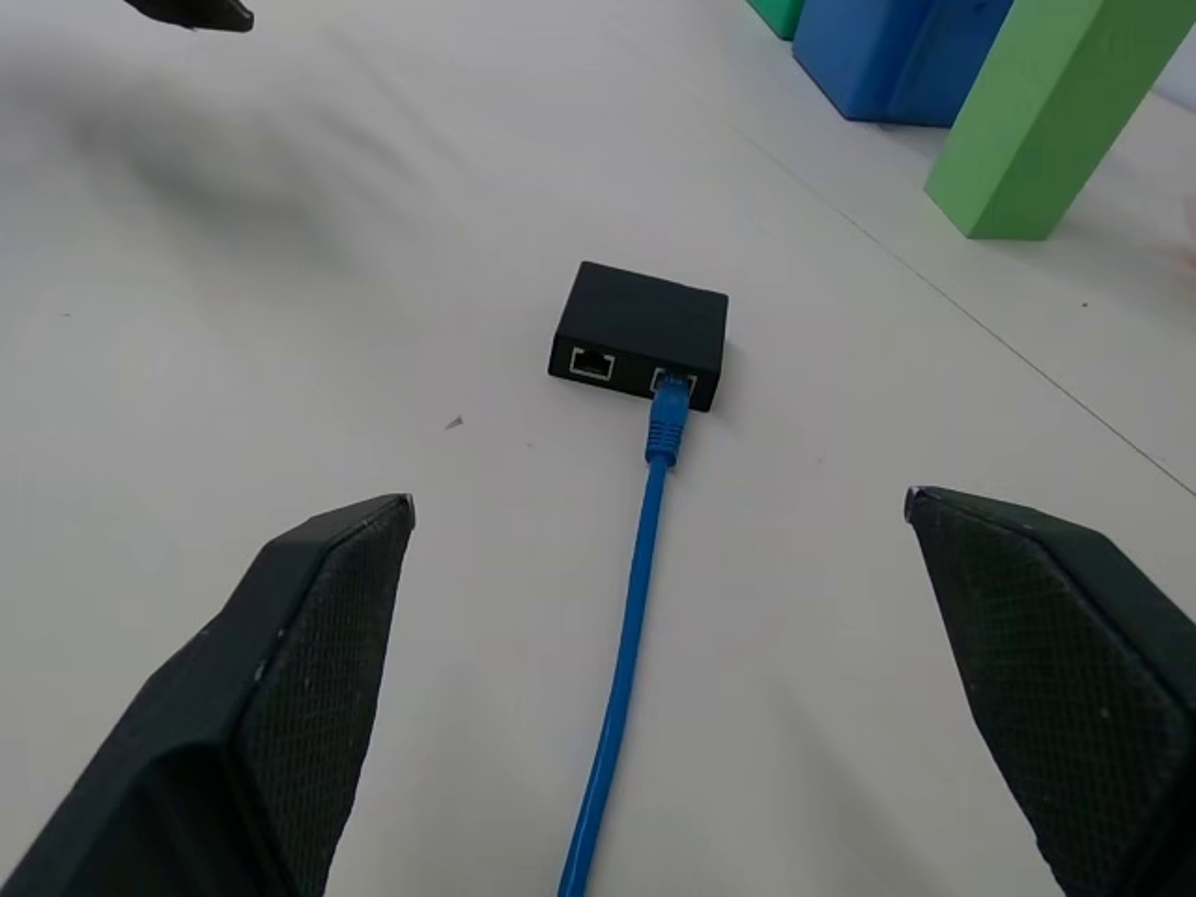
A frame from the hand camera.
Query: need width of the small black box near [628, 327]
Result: ~5.4 cm
